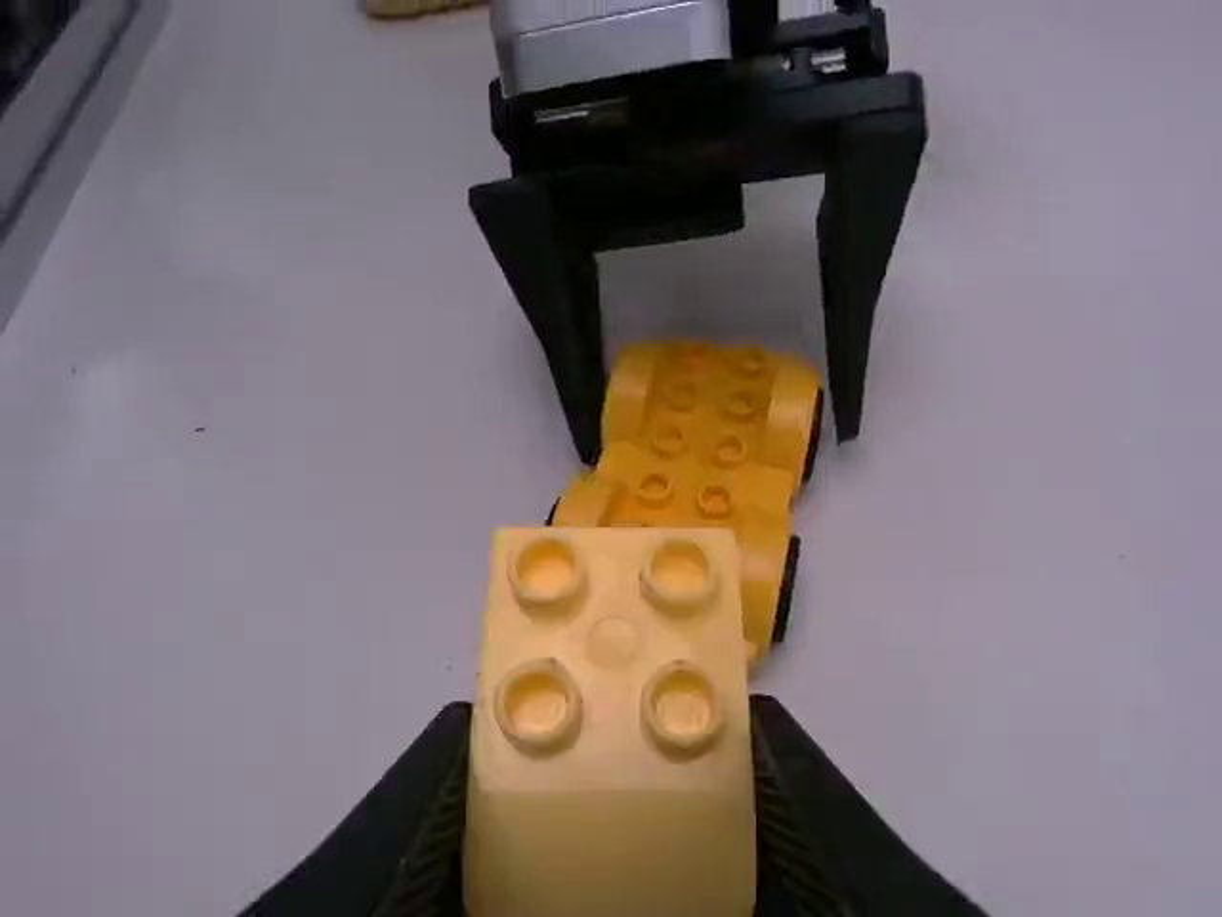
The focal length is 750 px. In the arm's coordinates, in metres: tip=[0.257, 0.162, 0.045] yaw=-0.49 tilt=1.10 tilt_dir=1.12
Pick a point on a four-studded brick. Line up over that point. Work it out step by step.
Four-studded brick: at (615, 652)
Going straight down, the gripper lands at: (619, 742)
Offset right in the image ≈ 0.001 m
Offset up in the image ≈ 0.009 m
Image right, in the arm's axes = (cos(yaw), sin(yaw)) = (cos(-0.49), sin(-0.49)) = (0.882, -0.471)
Image up, in the arm's axes = (-sin(yaw), cos(yaw)) = (0.471, 0.882)
Move = offset right · image right + offset up · image up = 0.001 · (0.882, -0.471) + 0.009 · (0.471, 0.882) = (0.005, 0.007) m
New position = tip + move = (0.257, 0.162) + (0.005, 0.007) = (0.262, 0.169) m
Distance to move = √(0.005² + 0.007²) = 0.009 m
Lined up before moving (within 0.02 m)? 0.009 < 0.02, so yes
